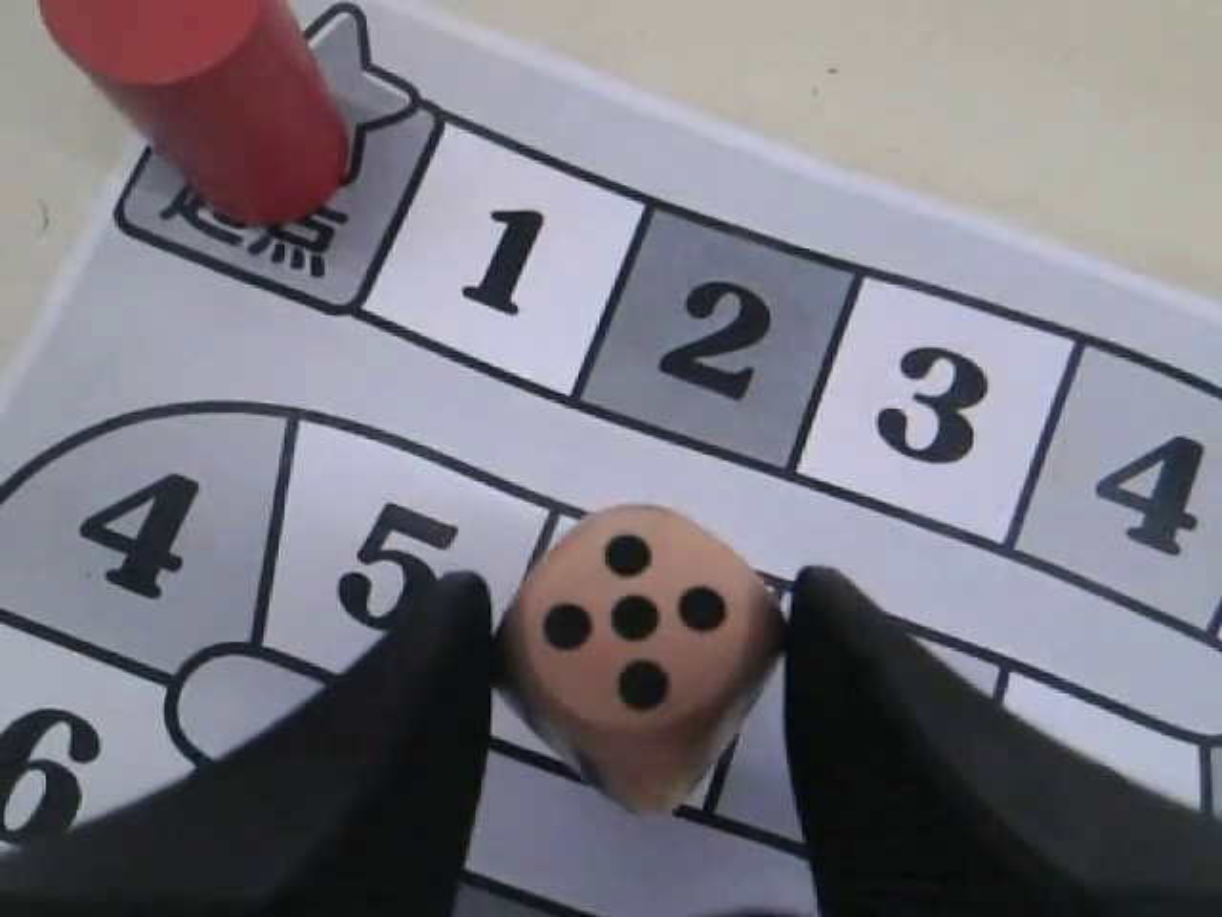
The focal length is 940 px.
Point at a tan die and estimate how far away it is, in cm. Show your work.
Pixel: (638, 639)
Edge pixels: (561, 755), (713, 537)
Apparent span = sqrt((713 - 561)^2 + (755 - 537)^2) = 266 px
Physical span: about 3.1 cm
Depth = focal length * physical span / apparent span = 940 * 3.1 / 266 = 11.0 cm
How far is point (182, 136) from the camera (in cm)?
15.6
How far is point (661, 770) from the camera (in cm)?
10.9
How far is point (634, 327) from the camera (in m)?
0.192
